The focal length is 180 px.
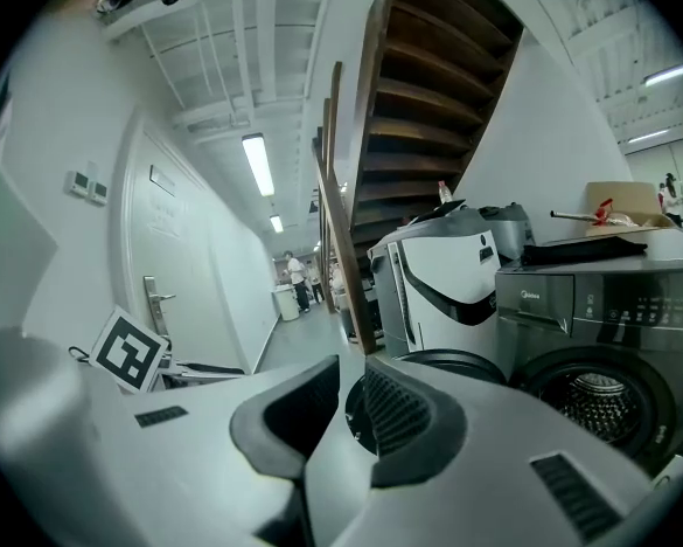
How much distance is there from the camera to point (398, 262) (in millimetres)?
922

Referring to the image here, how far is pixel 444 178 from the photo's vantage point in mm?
1751

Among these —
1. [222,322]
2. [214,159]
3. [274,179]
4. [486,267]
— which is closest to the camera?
[486,267]

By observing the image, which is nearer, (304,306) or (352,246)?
(352,246)

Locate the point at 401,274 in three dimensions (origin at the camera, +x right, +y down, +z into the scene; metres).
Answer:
(0.321, 0.004, 0.924)

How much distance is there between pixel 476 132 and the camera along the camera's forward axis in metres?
1.26

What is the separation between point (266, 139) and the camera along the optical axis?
1.86m

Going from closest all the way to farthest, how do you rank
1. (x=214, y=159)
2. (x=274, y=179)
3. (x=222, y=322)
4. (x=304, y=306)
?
(x=222, y=322)
(x=214, y=159)
(x=274, y=179)
(x=304, y=306)

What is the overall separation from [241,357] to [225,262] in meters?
1.14

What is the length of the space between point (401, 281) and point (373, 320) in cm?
128.9

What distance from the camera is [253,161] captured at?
1.72 m

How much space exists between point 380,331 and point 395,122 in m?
2.16

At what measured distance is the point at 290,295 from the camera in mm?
4415

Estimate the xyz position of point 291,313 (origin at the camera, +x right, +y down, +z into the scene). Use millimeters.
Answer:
(-1286, 1036, 4406)

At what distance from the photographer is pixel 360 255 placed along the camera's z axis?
2.20 meters

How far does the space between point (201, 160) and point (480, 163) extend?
3.17 meters

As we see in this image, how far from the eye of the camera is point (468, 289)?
0.68 meters

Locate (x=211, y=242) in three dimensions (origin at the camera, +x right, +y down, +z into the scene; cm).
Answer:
(-144.3, -33.4, 170.6)

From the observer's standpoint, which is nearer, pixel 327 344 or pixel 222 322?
pixel 222 322

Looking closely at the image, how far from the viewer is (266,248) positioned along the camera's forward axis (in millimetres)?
4510

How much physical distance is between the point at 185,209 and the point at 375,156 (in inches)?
68.43

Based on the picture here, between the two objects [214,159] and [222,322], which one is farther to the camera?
[214,159]

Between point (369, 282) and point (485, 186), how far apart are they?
1728 millimetres
